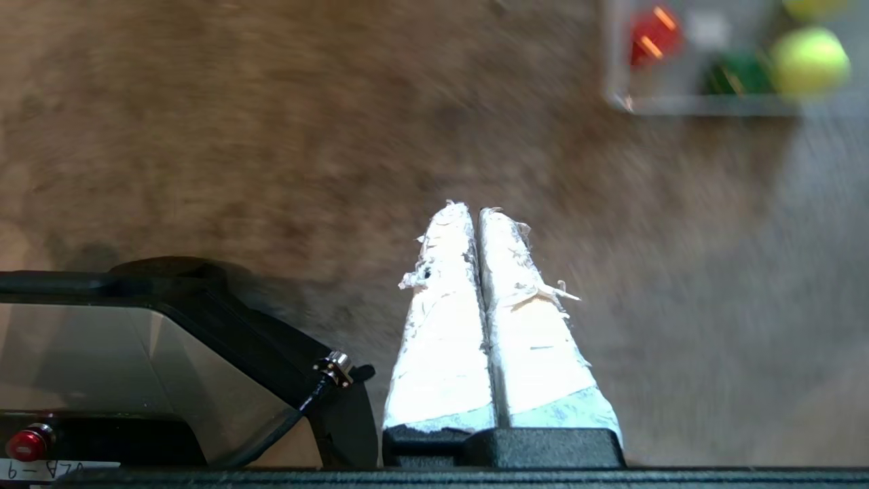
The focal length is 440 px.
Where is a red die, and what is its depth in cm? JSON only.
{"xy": [653, 35], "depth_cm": 45.2}
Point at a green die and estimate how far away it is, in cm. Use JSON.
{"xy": [735, 73], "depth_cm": 46.3}
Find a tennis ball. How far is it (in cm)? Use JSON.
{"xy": [808, 60], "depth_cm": 46.1}
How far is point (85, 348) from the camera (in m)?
0.339
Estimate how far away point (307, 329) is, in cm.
59.6
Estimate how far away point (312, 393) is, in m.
0.383
